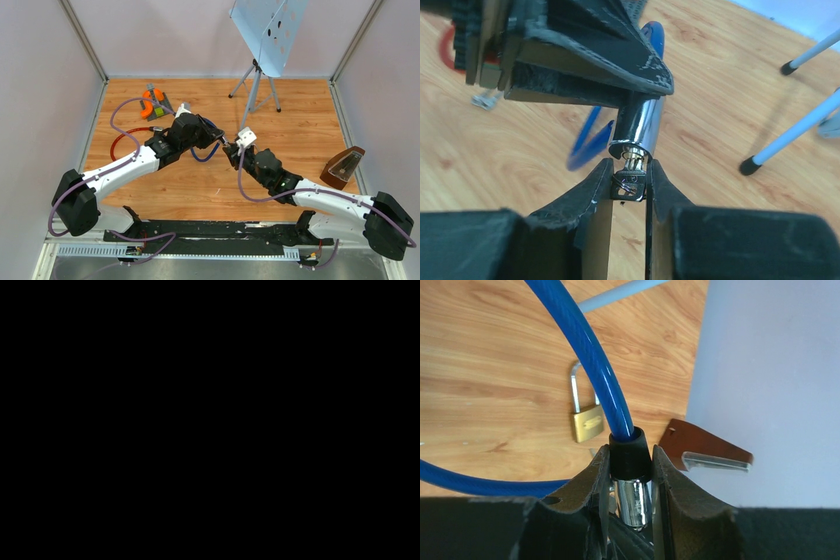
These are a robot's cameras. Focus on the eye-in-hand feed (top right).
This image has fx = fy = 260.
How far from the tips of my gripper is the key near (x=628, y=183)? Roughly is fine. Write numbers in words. Three centimetres.
